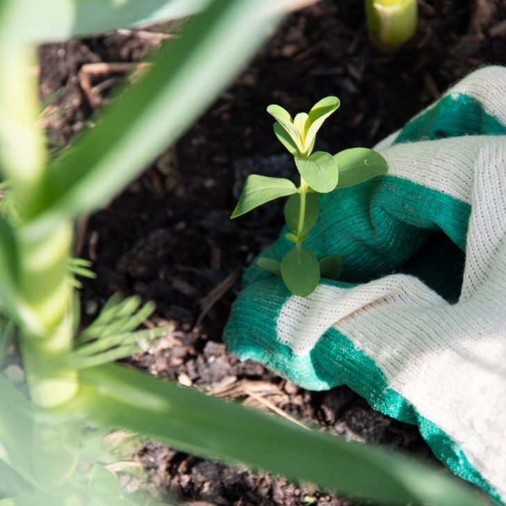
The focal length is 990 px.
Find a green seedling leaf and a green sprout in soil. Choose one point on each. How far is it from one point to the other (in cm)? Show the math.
Green seedling leaf: at (262, 192), depth ~ 33.9 cm
Green sprout in soil: at (307, 192), depth ~ 36.6 cm
Offset in the image plane ~ 1.7 cm
Depth offset = 36.6 - 33.9 = 2.7 cm
Distance = sqrt(offset in the image plane**2 + depth offset**2) = sqrt(1.7**2 + 2.7**2) = 3.2 cm
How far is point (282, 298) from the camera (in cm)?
37.7
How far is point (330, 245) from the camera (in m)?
0.393
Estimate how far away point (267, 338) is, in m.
0.379
